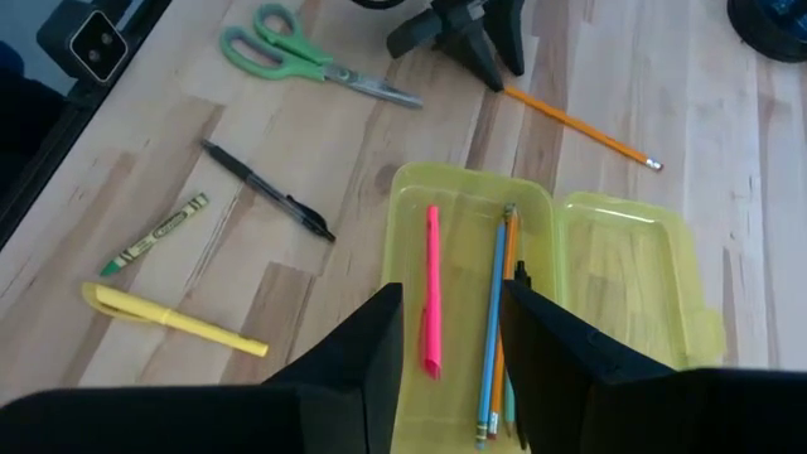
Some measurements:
Q: If this photo were turned upside down, which would then appear lower in it: the yellow marker at pixel x=170, y=319 or the green-wrapped crayon?
A: The green-wrapped crayon.
Q: Pick the item nearer the photo's right edge: the pink marker at pixel x=431, y=290 or the green-wrapped crayon?
A: The pink marker.
Q: Turned upside down by a half turn, would the image show the green-wrapped crayon in its left half?
A: No.
Q: Should a rope on the yellow marker at pixel x=170, y=319 be pulled leftwards to centre it in the frame?
A: No.
Q: Assuming x increases rightward, does the yellow marker at pixel x=170, y=319 have a larger x-coordinate than the image's centre pixel?
A: No.
